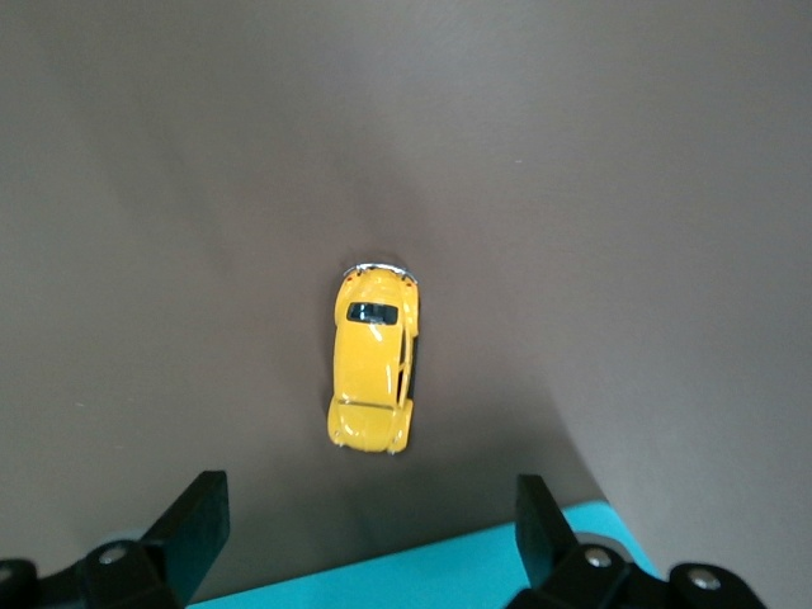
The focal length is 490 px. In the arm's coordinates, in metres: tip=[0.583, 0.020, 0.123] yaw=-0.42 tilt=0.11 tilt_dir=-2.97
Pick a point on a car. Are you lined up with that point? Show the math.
Car: at (371, 360)
Where the gripper would land: (405, 383)
Offset right in the picture ≈ -0.016 m
Offset up in the picture ≈ 0.015 m
Picture right, in the arm's axes = (cos(yaw), sin(yaw)) = (cos(-0.42), sin(-0.42)) = (0.913, -0.408)
Picture up, in the arm's axes = (-sin(yaw), cos(yaw)) = (0.408, 0.913)
Move = offset right × picture right + offset up × picture up = -0.016 × (0.913, -0.408) + 0.015 × (0.408, 0.913) = (-0.008, 0.020) m
Target = tip + move = (0.583, 0.020) + (-0.008, 0.020) = (0.575, 0.040) m
Distance to move = √((-0.008)² + 0.020²) = 0.022 m
Lined up (within 0.02 m)? 0.022 ≥ 0.02, so no
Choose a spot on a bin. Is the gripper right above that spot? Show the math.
Bin: at (433, 572)
Where the gripper would land: (405, 383)
Offset right in the picture ≈ 0.015 m
Offset up in the picture ≈ -0.118 m
Picture right, in the arm's axes = (cos(yaw), sin(yaw)) = (cos(-0.42), sin(-0.42)) = (0.913, -0.408)
Picture up, in the arm's axes = (-sin(yaw), cos(yaw)) = (0.408, 0.913)
Move = offset right × picture right + offset up × picture up = 0.015 × (0.913, -0.408) + (-0.118) × (0.408, 0.913) = (-0.034, -0.114) m
Target = tip + move = (0.583, 0.020) + (-0.034, -0.114) = (0.549, -0.094) m
Distance to move = √((-0.034)² + (-0.114)²) = 0.119 m
Lined up (within 0.02 m)? 0.119 ≥ 0.02, so no
